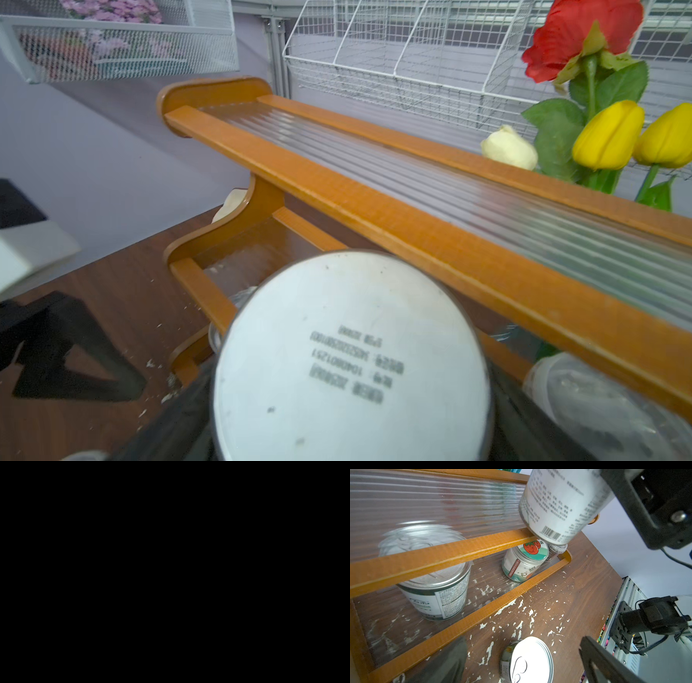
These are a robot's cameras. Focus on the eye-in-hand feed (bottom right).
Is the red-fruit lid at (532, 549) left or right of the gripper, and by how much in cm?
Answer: Right by 2.0 centimetres
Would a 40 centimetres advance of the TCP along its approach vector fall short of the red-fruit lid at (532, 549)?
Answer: No
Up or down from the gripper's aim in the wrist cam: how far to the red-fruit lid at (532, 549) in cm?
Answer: Up by 2.2 centimetres
